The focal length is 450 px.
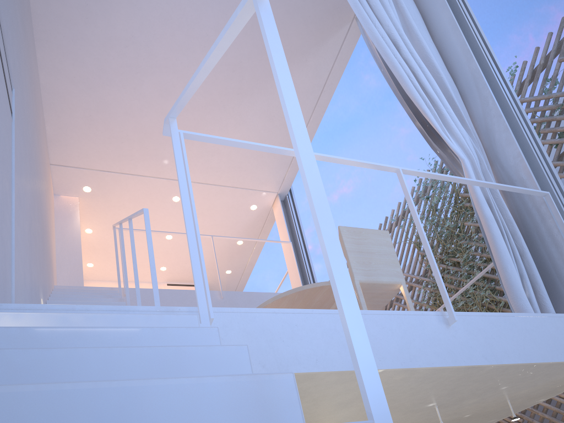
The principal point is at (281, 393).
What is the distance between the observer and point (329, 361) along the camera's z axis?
1.04 meters

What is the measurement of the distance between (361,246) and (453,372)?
513 mm

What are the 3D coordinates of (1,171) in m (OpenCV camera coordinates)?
(-0.73, -0.58, 1.18)

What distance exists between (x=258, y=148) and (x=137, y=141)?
7.98 ft

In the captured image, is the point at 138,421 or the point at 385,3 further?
the point at 385,3

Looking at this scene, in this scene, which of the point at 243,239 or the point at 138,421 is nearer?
the point at 138,421

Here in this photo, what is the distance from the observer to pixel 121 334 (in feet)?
2.13

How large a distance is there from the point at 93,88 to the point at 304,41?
4.33ft

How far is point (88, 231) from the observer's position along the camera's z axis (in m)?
3.84

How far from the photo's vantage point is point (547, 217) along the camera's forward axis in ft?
5.40

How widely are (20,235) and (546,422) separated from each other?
5.18 m

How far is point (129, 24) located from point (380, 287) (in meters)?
2.31

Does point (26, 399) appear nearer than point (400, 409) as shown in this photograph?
Yes

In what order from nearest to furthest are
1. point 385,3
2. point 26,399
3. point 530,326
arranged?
point 26,399 < point 530,326 < point 385,3

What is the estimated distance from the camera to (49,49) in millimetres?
2531

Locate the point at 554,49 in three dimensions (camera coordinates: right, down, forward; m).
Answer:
(2.07, -2.61, 3.44)

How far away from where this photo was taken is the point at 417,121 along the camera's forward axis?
7.42 feet

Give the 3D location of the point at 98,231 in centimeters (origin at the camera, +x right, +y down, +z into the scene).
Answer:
(-156, -138, 387)

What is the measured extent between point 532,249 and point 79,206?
130 inches

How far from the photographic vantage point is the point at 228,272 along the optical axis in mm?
4758

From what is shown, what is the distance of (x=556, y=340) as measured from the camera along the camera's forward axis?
1.36m

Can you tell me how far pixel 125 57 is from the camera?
2.65m

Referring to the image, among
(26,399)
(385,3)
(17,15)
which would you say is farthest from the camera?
(385,3)
